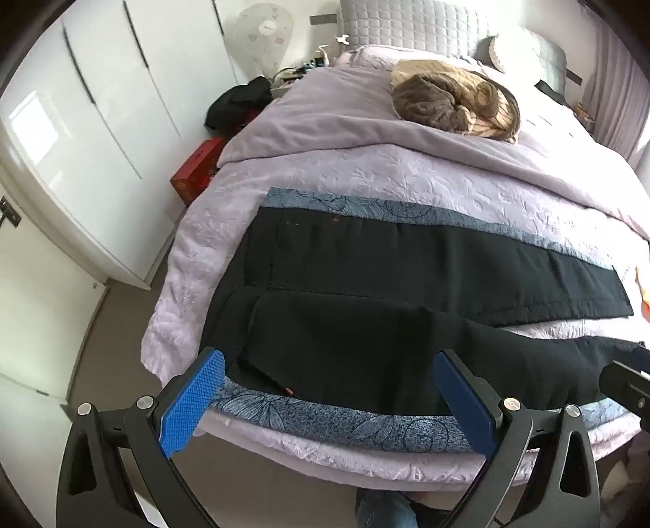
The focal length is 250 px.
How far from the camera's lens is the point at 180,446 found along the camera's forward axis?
0.062 meters

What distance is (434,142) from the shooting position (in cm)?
40.7

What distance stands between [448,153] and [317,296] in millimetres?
382

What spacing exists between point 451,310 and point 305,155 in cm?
38.3

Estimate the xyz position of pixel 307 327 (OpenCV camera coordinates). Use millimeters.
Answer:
(-19, 57, 268)

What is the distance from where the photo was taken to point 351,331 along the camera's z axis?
0.255 meters

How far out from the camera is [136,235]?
0.928 metres

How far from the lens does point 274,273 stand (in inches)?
12.70

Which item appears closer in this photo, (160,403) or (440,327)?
(160,403)

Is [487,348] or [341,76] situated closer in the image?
[487,348]

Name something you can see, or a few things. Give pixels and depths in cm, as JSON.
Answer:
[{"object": "blue leaf-patterned cloth", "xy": [325, 423], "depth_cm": 21.8}, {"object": "lilac bedspread", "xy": [366, 175], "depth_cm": 40.1}, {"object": "red box", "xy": [195, 171], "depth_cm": 107.0}]

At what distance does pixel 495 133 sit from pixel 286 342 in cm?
63.0

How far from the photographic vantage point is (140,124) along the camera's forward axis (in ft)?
2.461

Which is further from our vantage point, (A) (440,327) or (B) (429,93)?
(B) (429,93)

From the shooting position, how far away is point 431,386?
0.212m

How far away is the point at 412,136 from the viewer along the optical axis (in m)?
0.414

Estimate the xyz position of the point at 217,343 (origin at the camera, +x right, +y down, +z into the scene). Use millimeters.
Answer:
(-129, 82, 273)

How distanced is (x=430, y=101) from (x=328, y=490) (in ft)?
3.678
